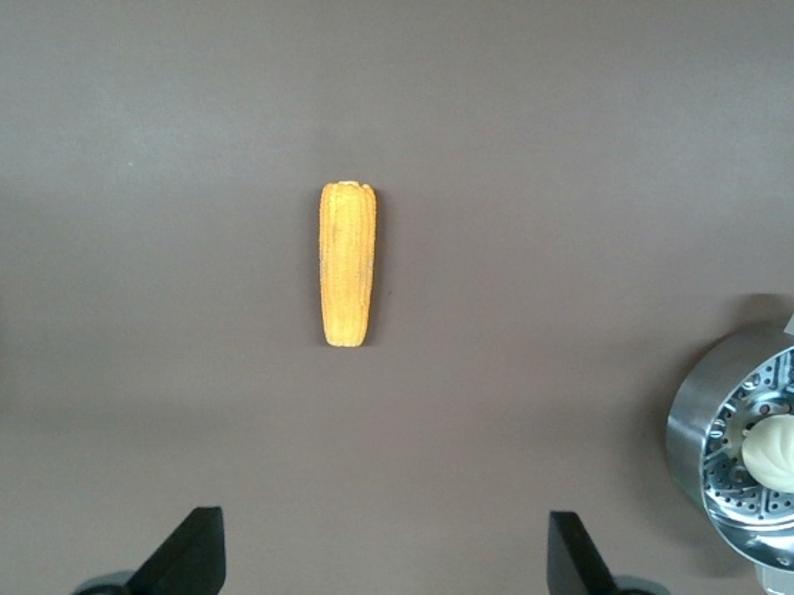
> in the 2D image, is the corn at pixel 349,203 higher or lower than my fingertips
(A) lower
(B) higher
B
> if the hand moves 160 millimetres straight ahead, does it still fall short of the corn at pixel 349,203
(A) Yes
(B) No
A
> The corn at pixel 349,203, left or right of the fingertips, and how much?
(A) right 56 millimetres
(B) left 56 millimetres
B
